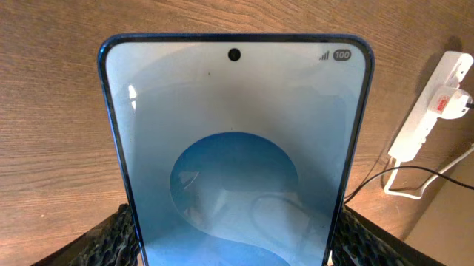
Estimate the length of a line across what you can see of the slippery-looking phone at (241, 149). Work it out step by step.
Real size ≈ 7.3 cm
Edges: (117, 149), (353, 149)
Size in pixels = 353 − 117 = 236 px
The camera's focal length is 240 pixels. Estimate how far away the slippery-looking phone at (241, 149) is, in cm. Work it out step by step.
Distance from the camera = focal length × real size / size in pixels = 240 × 7.3 / 236 = 7.4 cm
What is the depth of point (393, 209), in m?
0.611
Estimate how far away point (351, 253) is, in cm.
8.1
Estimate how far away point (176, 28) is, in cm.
20.6
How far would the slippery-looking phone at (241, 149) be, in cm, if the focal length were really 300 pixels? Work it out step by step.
Distance from the camera = focal length × real size / size in pixels = 300 × 7.3 / 236 = 9.3 cm
